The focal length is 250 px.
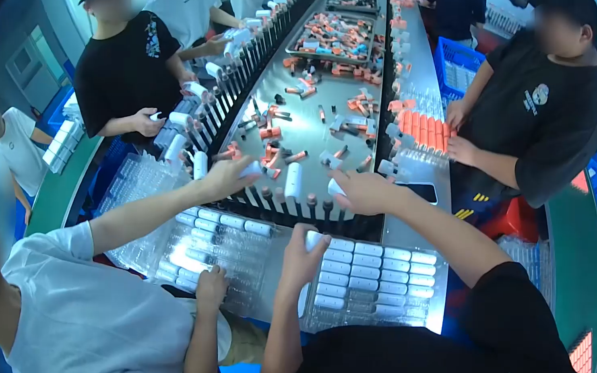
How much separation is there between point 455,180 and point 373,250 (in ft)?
1.641

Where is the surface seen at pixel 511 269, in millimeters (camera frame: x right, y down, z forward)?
(303, 118, 242)

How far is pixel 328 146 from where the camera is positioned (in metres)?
0.835

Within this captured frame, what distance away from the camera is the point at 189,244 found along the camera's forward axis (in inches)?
27.29

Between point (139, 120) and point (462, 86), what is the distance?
156.1 centimetres

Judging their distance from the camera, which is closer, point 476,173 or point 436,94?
point 476,173

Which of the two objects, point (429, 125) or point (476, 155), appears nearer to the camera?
point (476, 155)

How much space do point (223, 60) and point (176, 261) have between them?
0.879 m

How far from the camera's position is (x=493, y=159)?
0.596 meters

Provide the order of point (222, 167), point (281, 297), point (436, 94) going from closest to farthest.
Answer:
point (281, 297)
point (222, 167)
point (436, 94)

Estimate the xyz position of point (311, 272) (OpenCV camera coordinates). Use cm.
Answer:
(2.2, 16.3, 45.2)

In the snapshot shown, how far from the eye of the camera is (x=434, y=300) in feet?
1.850

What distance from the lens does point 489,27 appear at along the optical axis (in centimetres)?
95.8

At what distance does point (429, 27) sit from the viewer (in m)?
1.593

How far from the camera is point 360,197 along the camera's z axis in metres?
0.423

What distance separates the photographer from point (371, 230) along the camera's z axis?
0.800 metres

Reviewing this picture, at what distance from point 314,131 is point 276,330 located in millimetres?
685

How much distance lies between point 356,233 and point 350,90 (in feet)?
1.984

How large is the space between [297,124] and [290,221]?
15.25 inches

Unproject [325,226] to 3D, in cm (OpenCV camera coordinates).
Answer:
(7.6, 11.4, 69.3)

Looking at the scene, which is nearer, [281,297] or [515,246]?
[281,297]

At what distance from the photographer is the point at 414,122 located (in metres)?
0.840

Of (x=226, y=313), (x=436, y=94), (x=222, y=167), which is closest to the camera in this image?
(x=222, y=167)
